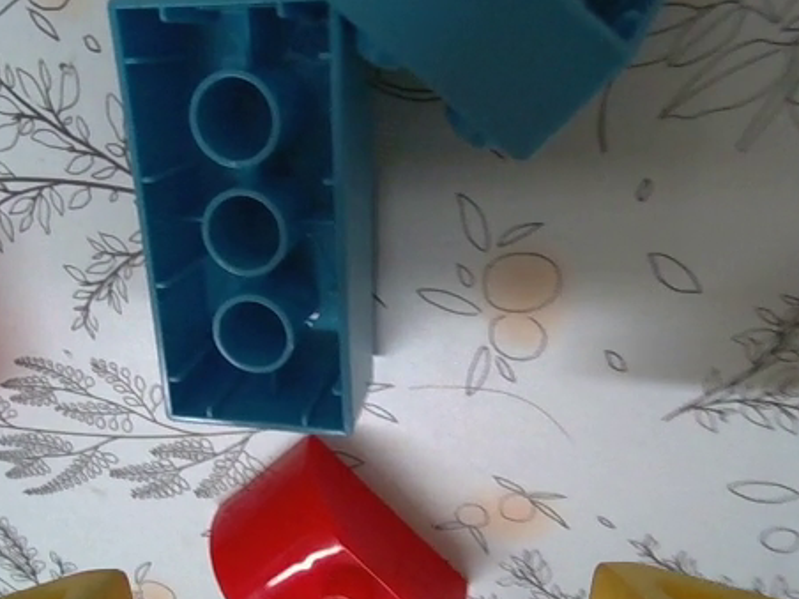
Query: If you convert top-origin pixel y to y-up coordinates using y' = height - y, which has the smaller y', the red lego at (340, 591) or the blue lego at (490, 2)?
[a] the blue lego
[b] the red lego
Result: b
Query: If the red lego at (340, 591) were knocked directly away from the blue lego at (490, 2), would it slide toward the right or left edge of the picture?
[a] right
[b] left
Result: b
Query: If we keep only the pixel columns to the left of the red lego at (340, 591)'s center, is the blue lego at (490, 2)'s center kept?
[a] no
[b] yes
Result: a
Query: When a scanner sweeps this picture from top to bottom, does it reach the blue lego at (490, 2) later than the red lego at (340, 591)?
[a] yes
[b] no
Result: b
